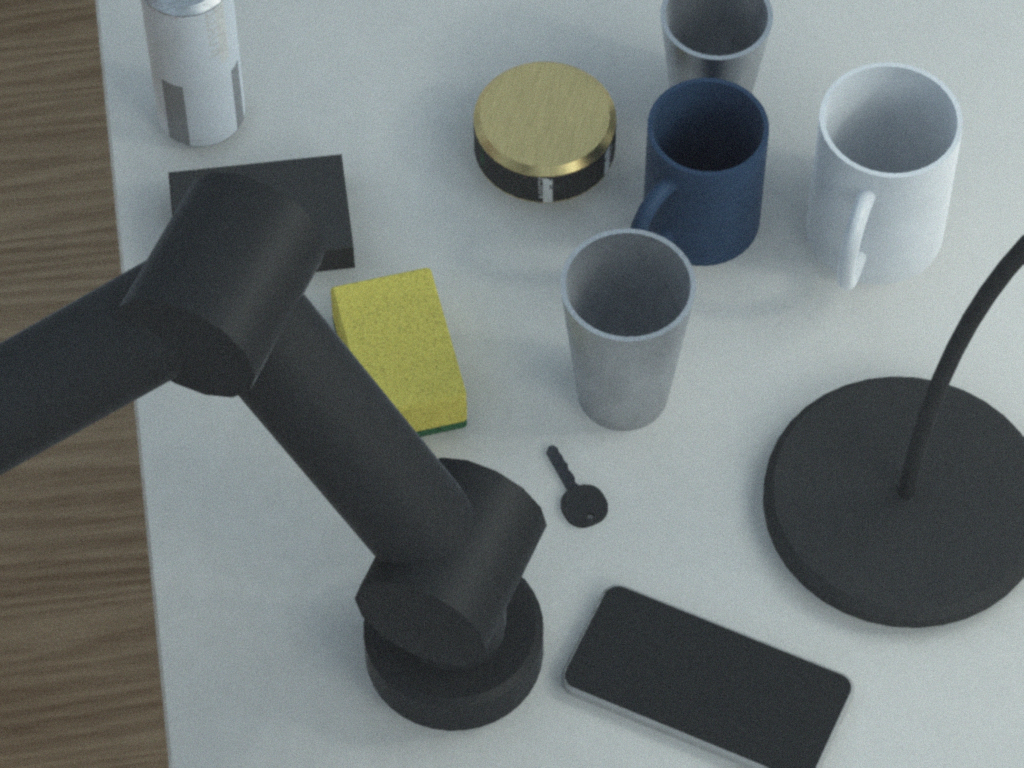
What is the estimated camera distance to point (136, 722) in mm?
2858

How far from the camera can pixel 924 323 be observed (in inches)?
80.49

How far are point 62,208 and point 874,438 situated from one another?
51.70 inches

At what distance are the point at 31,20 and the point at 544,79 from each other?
4.096ft

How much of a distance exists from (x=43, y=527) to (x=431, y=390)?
1.04 metres

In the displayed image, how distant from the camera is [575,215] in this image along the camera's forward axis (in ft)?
6.84

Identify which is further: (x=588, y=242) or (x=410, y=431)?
(x=588, y=242)

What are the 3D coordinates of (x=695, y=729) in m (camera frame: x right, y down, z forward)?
(0.099, 0.186, 1.895)

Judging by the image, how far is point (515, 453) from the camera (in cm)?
199.7

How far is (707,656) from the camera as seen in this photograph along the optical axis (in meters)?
1.92

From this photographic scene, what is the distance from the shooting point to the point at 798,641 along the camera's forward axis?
193.3cm

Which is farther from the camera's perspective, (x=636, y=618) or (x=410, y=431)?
(x=636, y=618)

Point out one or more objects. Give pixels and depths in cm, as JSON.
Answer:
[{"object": "cup", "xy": [626, 303], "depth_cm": 199.1}, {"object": "key", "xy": [578, 495], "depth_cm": 197.9}]

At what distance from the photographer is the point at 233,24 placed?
204.1 centimetres

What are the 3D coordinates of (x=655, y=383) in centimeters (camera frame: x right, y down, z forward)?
(8.0, 0.0, 196.1)

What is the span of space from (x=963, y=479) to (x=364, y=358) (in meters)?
0.34

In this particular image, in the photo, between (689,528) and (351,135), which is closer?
(689,528)

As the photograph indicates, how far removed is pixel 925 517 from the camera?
76.92 inches
